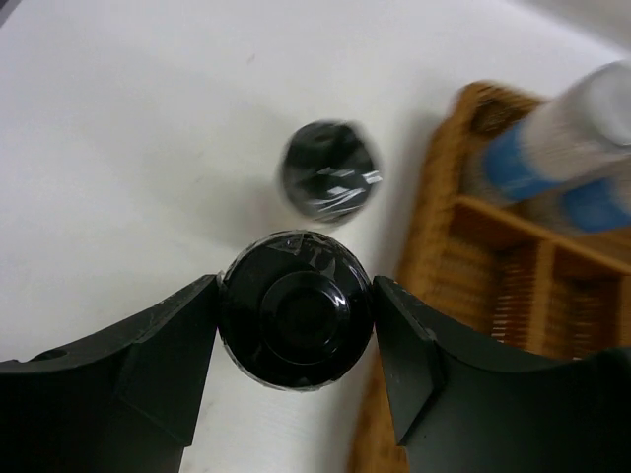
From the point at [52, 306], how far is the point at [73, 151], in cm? 12.9 cm
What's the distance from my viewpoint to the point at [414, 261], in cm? 29.3 cm
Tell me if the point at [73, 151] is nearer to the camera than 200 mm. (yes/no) no
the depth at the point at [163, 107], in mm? 342 mm
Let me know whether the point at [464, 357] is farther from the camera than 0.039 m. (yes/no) yes
